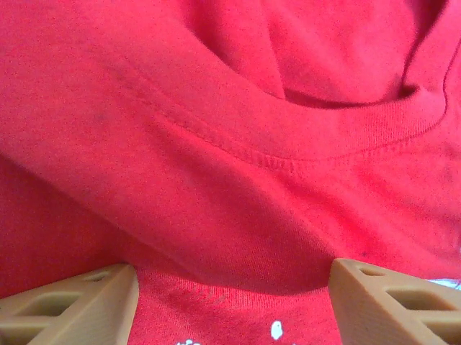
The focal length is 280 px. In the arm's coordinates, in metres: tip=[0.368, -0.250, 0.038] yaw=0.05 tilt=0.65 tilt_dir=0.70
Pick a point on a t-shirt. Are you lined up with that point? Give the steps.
T-shirt: pixel (230, 143)
Going straight down, the gripper lands at: (230, 273)
Offset right in the image ≈ -0.001 m
Offset up in the image ≈ 0.043 m
Image right, in the arm's axes = (cos(yaw), sin(yaw)) = (cos(0.05), sin(0.05)) = (0.999, 0.050)
Image up, in the arm's axes = (-sin(yaw), cos(yaw)) = (-0.050, 0.999)
Move = offset right · image right + offset up · image up = -0.001 · (0.999, 0.050) + 0.043 · (-0.050, 0.999) = (-0.003, 0.043) m
Goal = tip + move = (0.368, -0.250) + (-0.003, 0.043) = (0.365, -0.207) m
Length of the move = √((-0.003)² + 0.043²) = 0.043 m
Lined up (within 0.02 m)? 0.043 ≥ 0.02, so no
